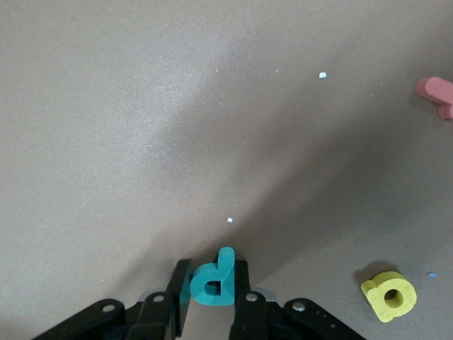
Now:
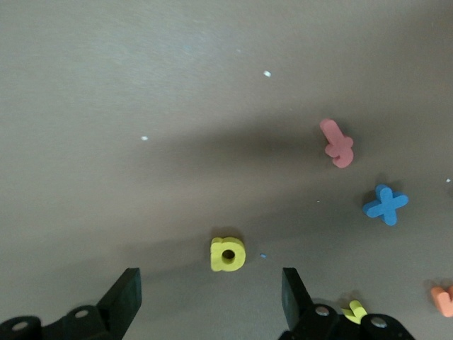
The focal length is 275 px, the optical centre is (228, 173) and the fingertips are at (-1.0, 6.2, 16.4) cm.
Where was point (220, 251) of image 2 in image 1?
[381, 296]
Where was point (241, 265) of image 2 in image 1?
[415, 300]
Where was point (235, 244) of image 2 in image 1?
[393, 280]
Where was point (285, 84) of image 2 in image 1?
[349, 73]
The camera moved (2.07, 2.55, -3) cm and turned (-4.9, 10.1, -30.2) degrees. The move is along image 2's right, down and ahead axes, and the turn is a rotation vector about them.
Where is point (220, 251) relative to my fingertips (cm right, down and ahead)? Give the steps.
In image 1: (381, 296)
Lens distortion: small
Without the rotation = (381, 296) rotated by (4.9, -10.1, 30.2) degrees = (253, 306)
Shift in y = 306 - 251 = 55 px
Pixels from centre = 306 - 173 = 133 px
Depth = (focal length * move down - pixels from centre * move ahead) / shift = (275 * 2.55 - 133 * (-3)) / 55 = (701.25 - (-399)) / 55 = 1100.25 / 55 = 20.0 cm
Right of the camera = (x - centre x) * depth / focal length = (220 - 228) * 20.0 / 275 = -0.6 cm
Down from the camera = (y - centre y) * depth / focal length = (251 - 173) * 20.0 / 275 = 5.7 cm
Offset = (right, down, depth) - fingertips = (-0.6, 5.7, 20.0) - (-1.0, 6.2, 16.4) = (0.4, -0.5, 3.6) cm
Is that point where the fingertips would close? no
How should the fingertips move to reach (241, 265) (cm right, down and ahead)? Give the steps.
In image 1: (415, 300)
Lens distortion: small
Without the rotation = (415, 300) rotated by (4.9, -10.1, 30.2) degrees = (276, 321)
Shift in y = 321 - 265 = 56 px
Pixels from centre = 321 - 173 = 148 px
Depth = (focal length * move down - pixels from centre * move ahead) / shift = (275 * 2.55 - 148 * (-3)) / 56 = (701.25 - (-444)) / 56 = 1145.25 / 56 = 20.5 cm
Right of the camera = (x - centre x) * depth / focal length = (241 - 228) * 20.5 / 275 = 1.0 cm
Down from the camera = (y - centre y) * depth / focal length = (265 - 173) * 20.5 / 275 = 6.9 cm
Offset = (right, down, depth) - fingertips = (1.0, 6.9, 20.5) - (-1.0, 6.2, 16.4) = (2.0, 0.7, 4.1) cm
Is that point where the fingertips would close? no
